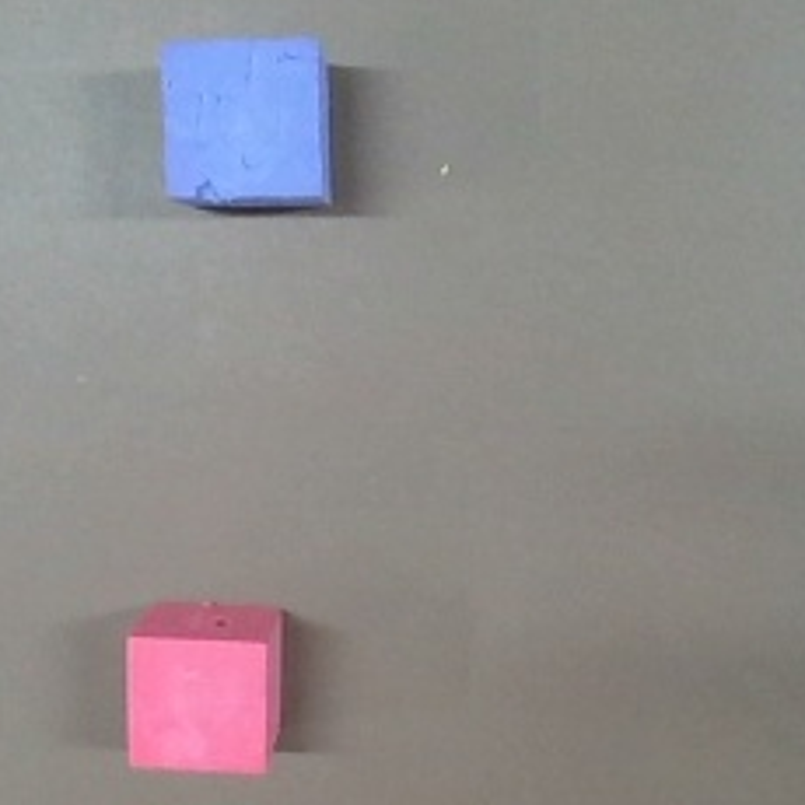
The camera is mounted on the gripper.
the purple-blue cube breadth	2.5 inches
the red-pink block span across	2.5 inches
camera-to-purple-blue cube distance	20.5 inches
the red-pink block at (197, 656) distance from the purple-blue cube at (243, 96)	8.8 inches
